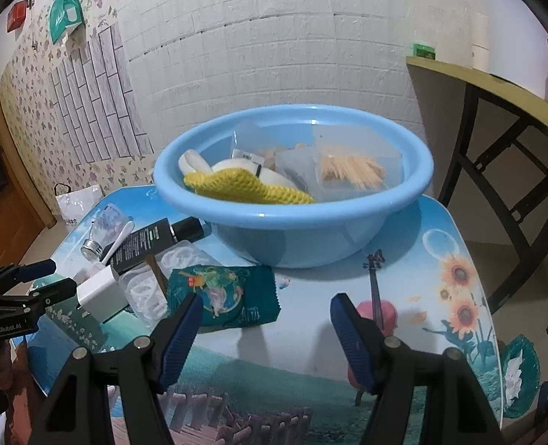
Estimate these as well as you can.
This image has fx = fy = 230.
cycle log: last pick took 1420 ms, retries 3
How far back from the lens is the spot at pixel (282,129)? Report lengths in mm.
302mm

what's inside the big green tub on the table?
The tub is blue; it has a yellow item and clear plastic packages

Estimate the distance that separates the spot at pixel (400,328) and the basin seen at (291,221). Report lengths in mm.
126mm

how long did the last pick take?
1420 ms

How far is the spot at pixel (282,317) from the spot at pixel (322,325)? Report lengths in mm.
31mm

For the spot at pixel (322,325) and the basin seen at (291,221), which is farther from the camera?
the spot at pixel (322,325)

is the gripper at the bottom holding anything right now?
No, nothing in its fingers

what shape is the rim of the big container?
The rim is a wide oval.

